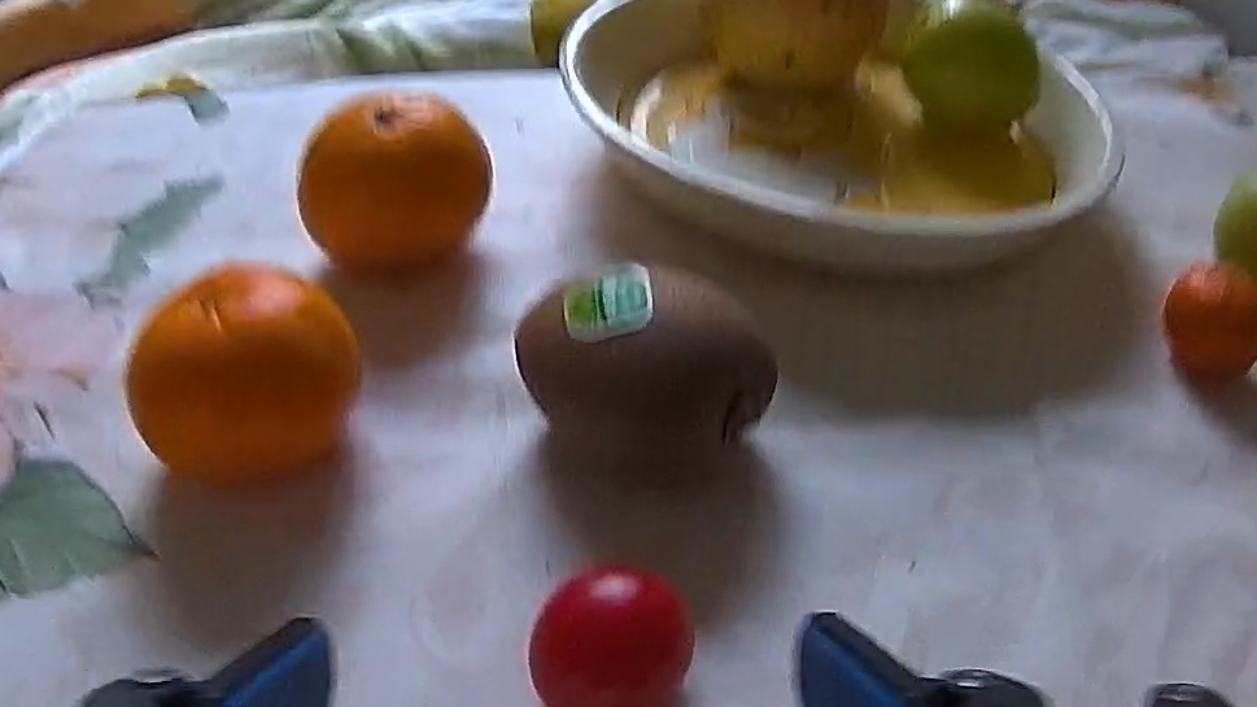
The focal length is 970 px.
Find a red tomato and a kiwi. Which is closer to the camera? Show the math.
Red tomato: at (612, 641), depth ≈ 17.5 cm
Kiwi: at (633, 354), depth ≈ 20.8 cm
Comparison: 17.5 < 20.8
Closer to the camera: red tomato
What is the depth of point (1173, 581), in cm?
20.2
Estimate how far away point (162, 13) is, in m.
0.81
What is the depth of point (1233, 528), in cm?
21.2
